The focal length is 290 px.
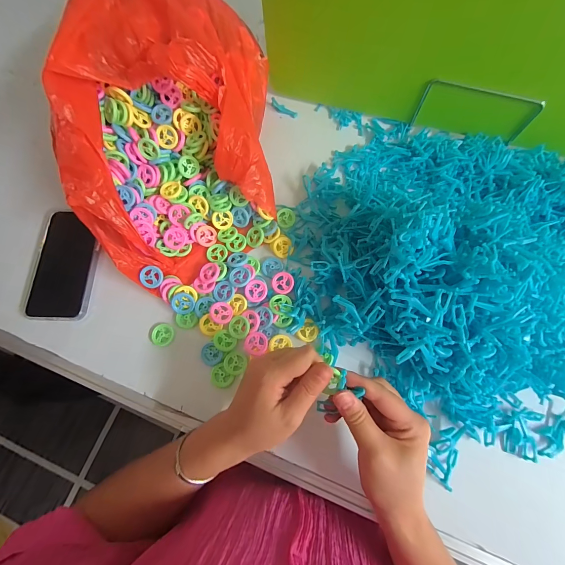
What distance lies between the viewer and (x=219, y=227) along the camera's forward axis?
0.410m

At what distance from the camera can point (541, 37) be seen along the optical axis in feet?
1.444

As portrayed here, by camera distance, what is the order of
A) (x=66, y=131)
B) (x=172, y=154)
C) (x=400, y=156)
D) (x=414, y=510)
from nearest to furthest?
(x=414, y=510) < (x=66, y=131) < (x=172, y=154) < (x=400, y=156)

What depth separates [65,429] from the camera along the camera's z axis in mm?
824

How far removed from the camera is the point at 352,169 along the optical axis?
1.445 feet

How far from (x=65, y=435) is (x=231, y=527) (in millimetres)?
841

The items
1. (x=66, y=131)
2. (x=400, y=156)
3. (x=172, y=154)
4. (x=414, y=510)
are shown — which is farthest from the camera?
(x=400, y=156)

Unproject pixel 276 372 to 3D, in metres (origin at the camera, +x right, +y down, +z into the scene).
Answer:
(-0.005, 0.080, 0.254)

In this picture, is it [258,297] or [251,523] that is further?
[258,297]

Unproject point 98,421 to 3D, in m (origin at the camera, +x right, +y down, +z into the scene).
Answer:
(-0.535, 0.406, 0.831)

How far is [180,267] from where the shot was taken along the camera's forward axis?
15.98 inches

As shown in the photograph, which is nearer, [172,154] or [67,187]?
[67,187]

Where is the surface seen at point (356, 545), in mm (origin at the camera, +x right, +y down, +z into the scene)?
(76, 270, 294)

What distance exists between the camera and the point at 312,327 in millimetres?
371

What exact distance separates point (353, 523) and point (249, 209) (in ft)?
1.325

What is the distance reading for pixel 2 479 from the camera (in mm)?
800

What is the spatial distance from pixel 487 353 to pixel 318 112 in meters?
0.435

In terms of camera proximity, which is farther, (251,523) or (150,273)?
(150,273)

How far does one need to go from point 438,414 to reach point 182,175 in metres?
0.452

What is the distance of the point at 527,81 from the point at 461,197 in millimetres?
279

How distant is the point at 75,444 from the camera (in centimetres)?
81.6

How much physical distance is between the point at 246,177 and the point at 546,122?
0.539 m

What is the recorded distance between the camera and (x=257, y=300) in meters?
0.377
